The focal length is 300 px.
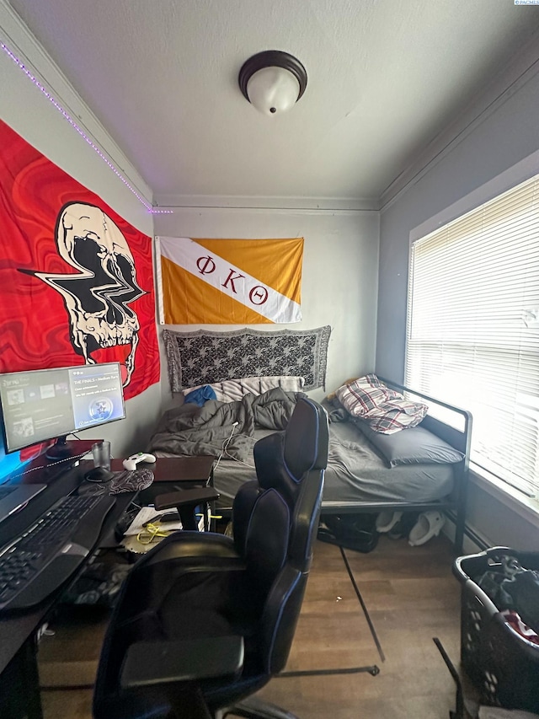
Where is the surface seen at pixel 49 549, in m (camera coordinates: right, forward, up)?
(-0.63, 0.85, -0.54)

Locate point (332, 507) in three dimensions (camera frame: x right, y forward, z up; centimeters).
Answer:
(39, 182, -90)

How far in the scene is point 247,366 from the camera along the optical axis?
3.12 m

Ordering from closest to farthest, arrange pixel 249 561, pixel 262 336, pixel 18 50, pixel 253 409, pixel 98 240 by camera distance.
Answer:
pixel 249 561 → pixel 18 50 → pixel 98 240 → pixel 253 409 → pixel 262 336

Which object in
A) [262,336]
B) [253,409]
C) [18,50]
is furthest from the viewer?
[262,336]

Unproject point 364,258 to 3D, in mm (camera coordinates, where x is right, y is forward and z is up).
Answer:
(1006, 3146, 1073)

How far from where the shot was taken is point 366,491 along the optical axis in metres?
1.82

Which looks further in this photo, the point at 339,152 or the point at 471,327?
the point at 339,152

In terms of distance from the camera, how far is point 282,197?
299 centimetres

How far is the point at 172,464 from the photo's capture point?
5.12ft

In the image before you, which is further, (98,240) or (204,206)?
(204,206)

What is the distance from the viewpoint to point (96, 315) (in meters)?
1.90

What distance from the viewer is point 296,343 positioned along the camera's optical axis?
314 cm

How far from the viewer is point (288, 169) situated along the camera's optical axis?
8.10 ft

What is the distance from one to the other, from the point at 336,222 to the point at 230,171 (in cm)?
120

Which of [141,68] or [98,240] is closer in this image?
[141,68]

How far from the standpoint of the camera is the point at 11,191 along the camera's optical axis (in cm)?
128

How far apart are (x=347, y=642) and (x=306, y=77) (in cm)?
276

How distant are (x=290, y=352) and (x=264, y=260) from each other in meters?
0.99

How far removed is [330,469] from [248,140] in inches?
90.3

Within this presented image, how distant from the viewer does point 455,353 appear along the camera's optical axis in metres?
2.02

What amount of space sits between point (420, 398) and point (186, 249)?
259 cm

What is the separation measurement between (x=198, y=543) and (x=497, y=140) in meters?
2.47
